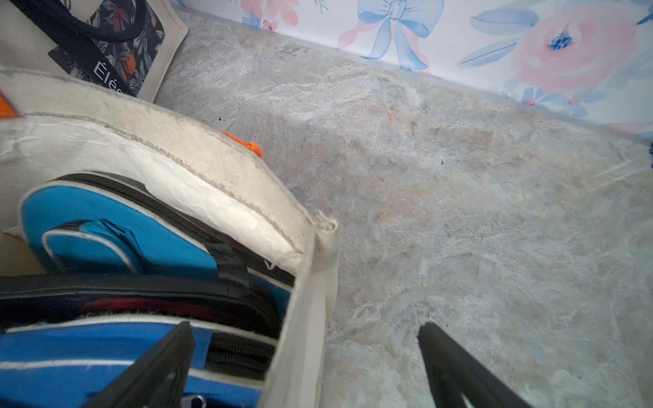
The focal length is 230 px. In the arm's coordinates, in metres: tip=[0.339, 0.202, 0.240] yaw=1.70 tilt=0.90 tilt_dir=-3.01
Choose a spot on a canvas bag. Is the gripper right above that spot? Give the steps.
Canvas bag: pixel (80, 128)
Spot straight below the gripper: (313, 324)
Gap right in the image: about -0.177 m
Gap up in the image: about 0.127 m
Image right, in the arm's axes = (cos(yaw), sin(yaw)) = (cos(1.70), sin(1.70)) = (-0.129, 0.992)
Image up, in the arm's axes = (-sin(yaw), cos(yaw)) = (-0.992, -0.129)
Move = gap right * image right + gap up * image up = -0.177 * (-0.129, 0.992) + 0.127 * (-0.992, -0.129) = (-0.103, -0.192) m
New position = tip + move = (0.339, 0.202) + (-0.103, -0.192) = (0.236, 0.010) m
Length of the move = sqrt((-0.103)^2 + (-0.192)^2) = 0.218 m
Lined up (within 0.02 m)? 0.218 >= 0.02, so no
